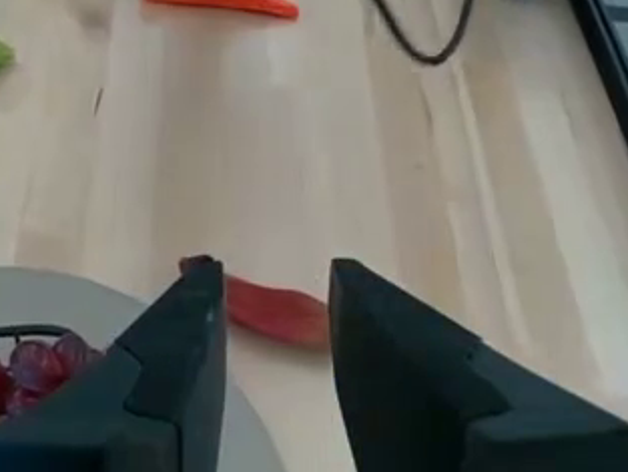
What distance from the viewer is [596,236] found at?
0.582m

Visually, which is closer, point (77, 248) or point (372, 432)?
point (372, 432)

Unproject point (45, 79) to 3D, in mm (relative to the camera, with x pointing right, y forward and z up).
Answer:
(-219, 494, 127)

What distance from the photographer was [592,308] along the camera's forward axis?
544 millimetres

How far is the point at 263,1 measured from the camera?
59.2 centimetres

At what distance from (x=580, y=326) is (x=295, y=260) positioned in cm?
22.1

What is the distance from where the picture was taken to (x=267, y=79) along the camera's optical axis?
563mm

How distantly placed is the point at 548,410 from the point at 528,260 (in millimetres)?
503

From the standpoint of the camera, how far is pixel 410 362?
0.075 m

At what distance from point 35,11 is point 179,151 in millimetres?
190

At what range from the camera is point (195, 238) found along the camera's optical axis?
46.9cm

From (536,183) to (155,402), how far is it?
1.868ft

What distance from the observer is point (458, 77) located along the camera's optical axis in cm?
63.1

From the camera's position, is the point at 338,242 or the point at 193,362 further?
the point at 338,242

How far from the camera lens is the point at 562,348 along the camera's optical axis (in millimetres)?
518

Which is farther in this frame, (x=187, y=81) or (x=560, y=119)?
(x=560, y=119)

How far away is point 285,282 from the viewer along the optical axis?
1.556ft

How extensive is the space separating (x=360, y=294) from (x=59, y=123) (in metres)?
0.445

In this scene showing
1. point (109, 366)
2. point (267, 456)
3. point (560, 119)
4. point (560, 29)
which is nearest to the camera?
point (109, 366)

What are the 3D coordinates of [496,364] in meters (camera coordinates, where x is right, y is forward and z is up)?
(0.019, 0.077, -0.014)

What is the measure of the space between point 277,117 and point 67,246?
0.209m

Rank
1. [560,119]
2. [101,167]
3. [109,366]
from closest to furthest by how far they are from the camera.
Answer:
[109,366]
[101,167]
[560,119]

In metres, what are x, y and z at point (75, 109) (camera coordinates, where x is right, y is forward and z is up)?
(-0.190, 0.490, 0.101)
